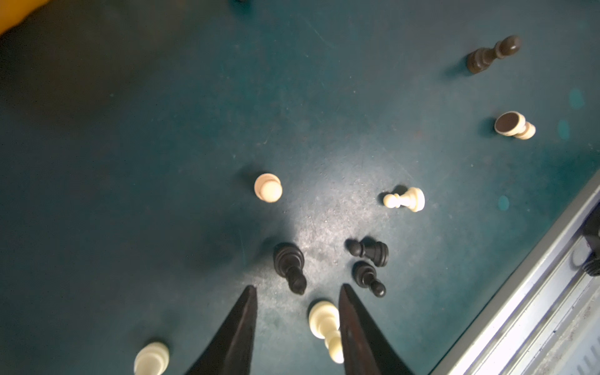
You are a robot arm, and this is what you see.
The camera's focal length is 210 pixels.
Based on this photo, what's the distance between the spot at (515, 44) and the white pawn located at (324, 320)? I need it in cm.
20 cm
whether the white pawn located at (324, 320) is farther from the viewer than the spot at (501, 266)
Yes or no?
no
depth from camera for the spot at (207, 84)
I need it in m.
0.12 m
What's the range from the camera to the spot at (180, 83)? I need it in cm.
12 cm
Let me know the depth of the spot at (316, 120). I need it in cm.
13 cm
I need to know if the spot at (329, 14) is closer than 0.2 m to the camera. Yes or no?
yes
